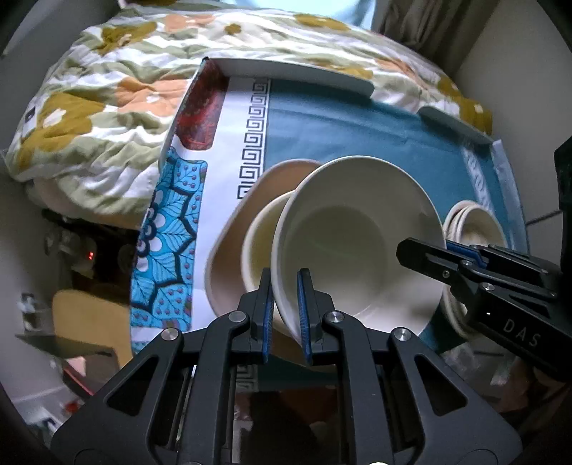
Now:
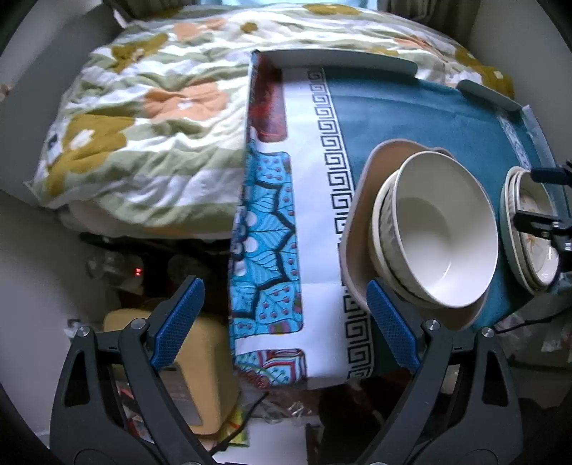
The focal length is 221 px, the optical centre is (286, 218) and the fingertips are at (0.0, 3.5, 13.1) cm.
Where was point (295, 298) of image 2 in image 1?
[186, 300]
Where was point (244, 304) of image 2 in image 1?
[142, 297]
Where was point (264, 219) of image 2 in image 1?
[171, 223]
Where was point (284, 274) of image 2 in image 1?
[180, 277]
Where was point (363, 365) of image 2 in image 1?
[246, 378]
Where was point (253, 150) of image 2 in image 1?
[173, 157]
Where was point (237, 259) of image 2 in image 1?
[140, 255]
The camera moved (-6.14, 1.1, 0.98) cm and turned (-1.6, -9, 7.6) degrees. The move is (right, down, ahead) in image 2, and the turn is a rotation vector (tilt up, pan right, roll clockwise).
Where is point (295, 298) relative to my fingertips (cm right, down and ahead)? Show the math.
Same point in image 1: (186, 300)
Lens distortion: too large to triangulate
Depth ≈ 18.6 cm
Right of the camera ≈ 0.8 cm
Down from the camera ≈ 7.0 cm
Offset = (right, down, depth) - fingertips = (0.8, 7.0, 18.6) - (0.0, 3.5, 13.1) = (0.8, 3.5, 5.5) cm
Between the fingers? no
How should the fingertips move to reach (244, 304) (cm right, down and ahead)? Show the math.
Same point in image 1: (142, 297)
Lens distortion: too large to triangulate
Depth ≈ 17.7 cm
Right of the camera ≈ -3.6 cm
Down from the camera ≈ 7.4 cm
Offset = (right, down, depth) - fingertips = (-3.6, 7.4, 17.7) - (0.0, 3.5, 13.1) = (-3.6, 3.9, 4.6) cm
Between the fingers? no
